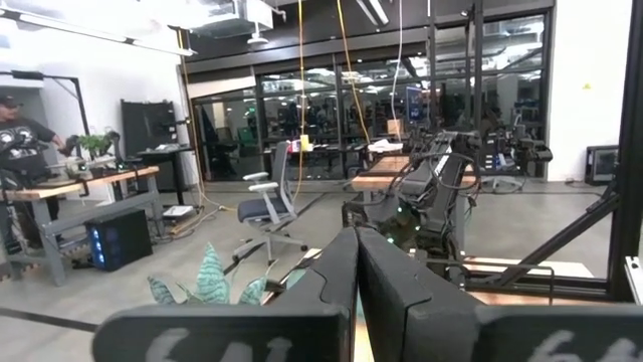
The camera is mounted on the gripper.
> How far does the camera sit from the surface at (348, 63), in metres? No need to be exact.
4.86
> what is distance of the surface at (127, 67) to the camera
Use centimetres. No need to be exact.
428
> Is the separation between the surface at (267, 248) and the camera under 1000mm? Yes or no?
no
